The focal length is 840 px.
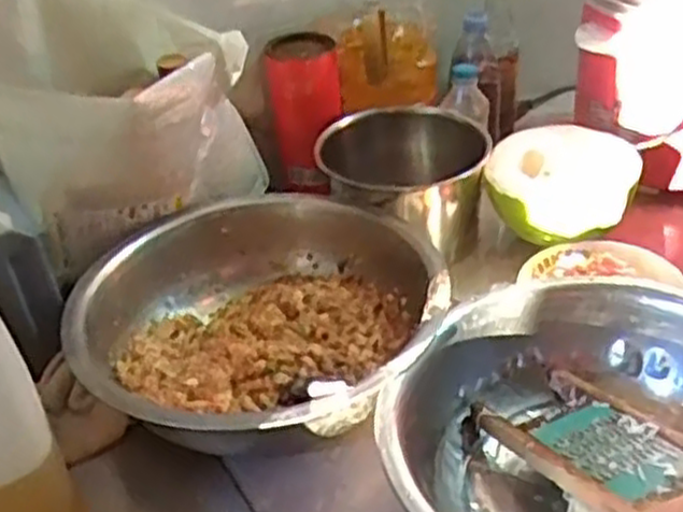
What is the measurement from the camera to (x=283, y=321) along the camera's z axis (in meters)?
0.839

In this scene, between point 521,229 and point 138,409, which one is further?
point 521,229

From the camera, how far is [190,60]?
0.888 meters

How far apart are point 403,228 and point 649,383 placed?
0.954 ft

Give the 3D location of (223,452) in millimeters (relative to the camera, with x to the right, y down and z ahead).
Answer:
(-99, 165, 711)

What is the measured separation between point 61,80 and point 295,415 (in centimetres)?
50.2

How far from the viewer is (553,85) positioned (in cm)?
135.6

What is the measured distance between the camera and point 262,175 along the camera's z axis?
104.5 centimetres

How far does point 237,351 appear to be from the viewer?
2.633 ft

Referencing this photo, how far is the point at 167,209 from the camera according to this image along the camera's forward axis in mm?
923

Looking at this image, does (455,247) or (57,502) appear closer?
(57,502)

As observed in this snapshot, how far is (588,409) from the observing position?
2.245 feet

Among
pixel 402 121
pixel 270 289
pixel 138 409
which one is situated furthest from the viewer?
pixel 402 121

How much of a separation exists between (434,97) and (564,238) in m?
0.295

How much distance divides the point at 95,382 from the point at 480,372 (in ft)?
1.088

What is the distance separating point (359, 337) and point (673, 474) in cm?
34.5

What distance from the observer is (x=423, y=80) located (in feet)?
3.736

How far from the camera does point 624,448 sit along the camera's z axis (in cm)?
62.5

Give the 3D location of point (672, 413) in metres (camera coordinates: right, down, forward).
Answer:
(0.290, 0.138, 0.709)

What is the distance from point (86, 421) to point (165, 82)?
34.0 cm

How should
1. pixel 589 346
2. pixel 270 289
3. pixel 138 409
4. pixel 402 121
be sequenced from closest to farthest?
pixel 138 409 → pixel 589 346 → pixel 270 289 → pixel 402 121

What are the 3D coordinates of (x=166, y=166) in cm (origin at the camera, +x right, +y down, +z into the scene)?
(-18.0, -9.2, 88.8)
